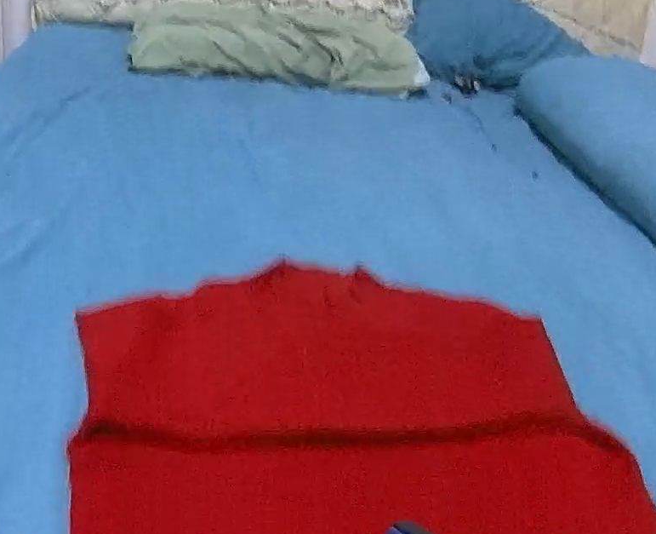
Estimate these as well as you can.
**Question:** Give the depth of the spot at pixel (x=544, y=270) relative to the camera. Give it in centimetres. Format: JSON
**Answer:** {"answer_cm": 75.5}

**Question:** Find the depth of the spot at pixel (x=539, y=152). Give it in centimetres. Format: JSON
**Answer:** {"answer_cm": 120.3}

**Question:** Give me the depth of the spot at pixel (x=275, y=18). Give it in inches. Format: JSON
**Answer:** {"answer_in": 53.7}

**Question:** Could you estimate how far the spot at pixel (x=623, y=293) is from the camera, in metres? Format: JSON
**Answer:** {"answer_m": 0.752}

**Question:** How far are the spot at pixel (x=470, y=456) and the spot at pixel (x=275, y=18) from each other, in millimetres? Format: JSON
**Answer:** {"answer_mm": 1171}

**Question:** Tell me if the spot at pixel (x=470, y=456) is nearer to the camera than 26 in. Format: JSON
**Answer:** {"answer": true}

